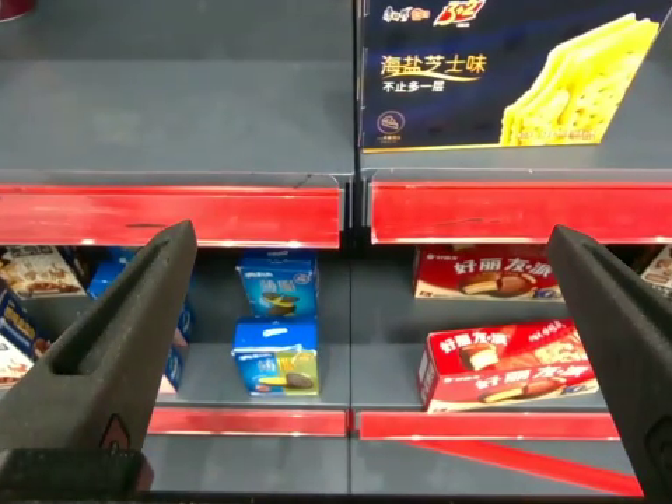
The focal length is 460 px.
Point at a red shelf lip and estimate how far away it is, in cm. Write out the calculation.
Pixel: (247, 216)
Opposite edges: (118, 244), (119, 186)
Apparent span = sqrt((119 - 118)**2 + (244 - 186)**2) = 58 px
Physical span ~ 4.2 cm
Depth = focal length * physical span / apparent span = 460 * 4.2 / 58 = 33.3 cm
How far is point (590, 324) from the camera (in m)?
0.10
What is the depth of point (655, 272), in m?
0.61
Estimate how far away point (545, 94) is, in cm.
28.2
